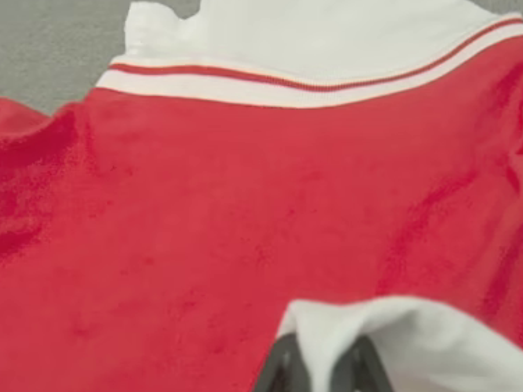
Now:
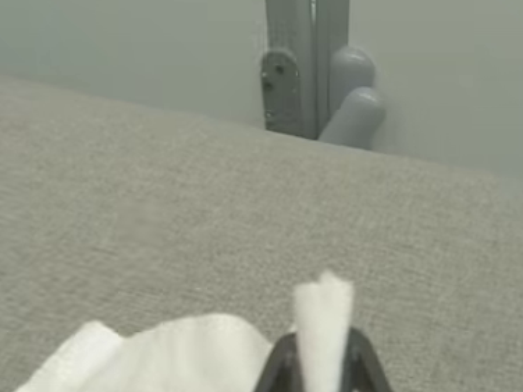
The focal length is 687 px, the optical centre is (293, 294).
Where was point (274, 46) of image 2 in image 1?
out of view
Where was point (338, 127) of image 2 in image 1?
out of view
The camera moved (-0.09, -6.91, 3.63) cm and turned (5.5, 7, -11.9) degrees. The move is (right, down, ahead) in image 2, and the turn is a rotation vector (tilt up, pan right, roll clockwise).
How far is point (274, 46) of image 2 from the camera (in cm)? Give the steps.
Same point in image 1: out of view, so can't triangulate
Depth by eye ≈ 61.4 cm
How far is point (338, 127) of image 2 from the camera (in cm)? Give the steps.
Same point in image 1: out of view, so can't triangulate
Depth by eye ≈ 64.0 cm
